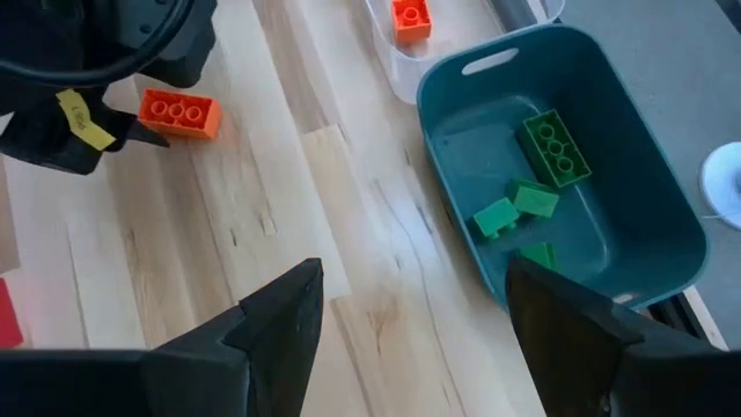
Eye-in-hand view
### to reach the orange block @ (176, 114) the gripper should move how much each direction in its frame
191 mm left, 19 mm up, 251 mm forward

### What left/right and up/down correction puts the small red plastic brick @ (12, 337) dead ahead of the jaws?
304 mm left, 146 mm down

### What's the approach-axis offset to the small red plastic brick @ (12, 337) from the fingertips?
Approximately 150 mm

